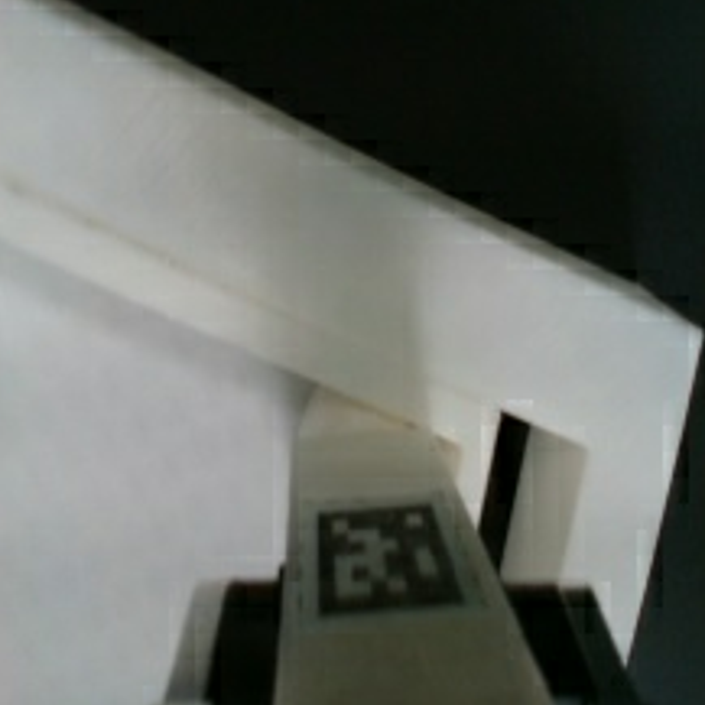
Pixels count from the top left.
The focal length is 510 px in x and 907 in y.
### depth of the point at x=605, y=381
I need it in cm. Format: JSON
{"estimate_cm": 11.0}

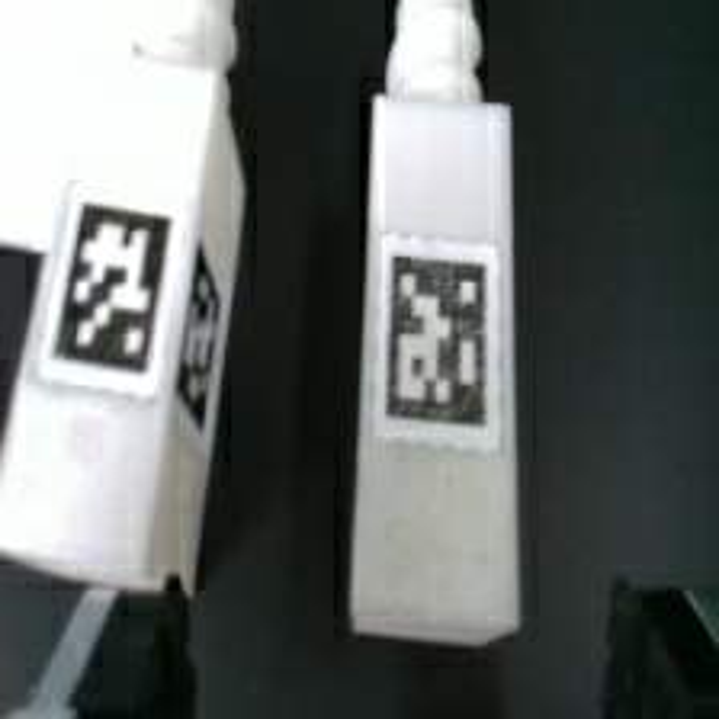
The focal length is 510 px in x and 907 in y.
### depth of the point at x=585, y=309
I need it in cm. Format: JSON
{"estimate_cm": 13.4}

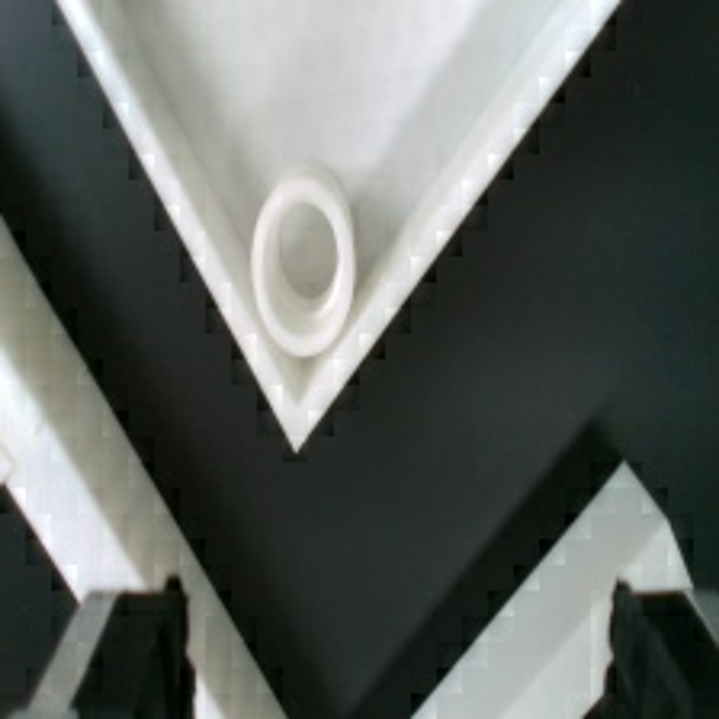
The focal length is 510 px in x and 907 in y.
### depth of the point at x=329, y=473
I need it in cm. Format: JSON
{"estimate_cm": 20.1}

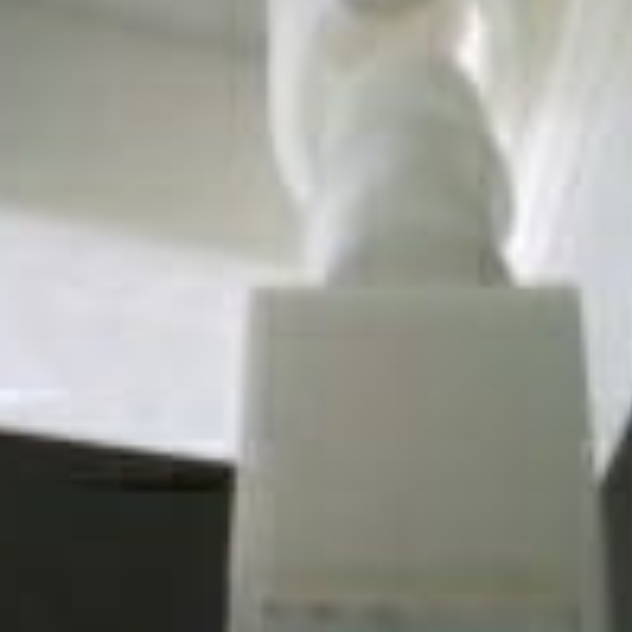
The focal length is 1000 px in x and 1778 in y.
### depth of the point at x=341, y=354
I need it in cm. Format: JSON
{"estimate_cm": 8.1}

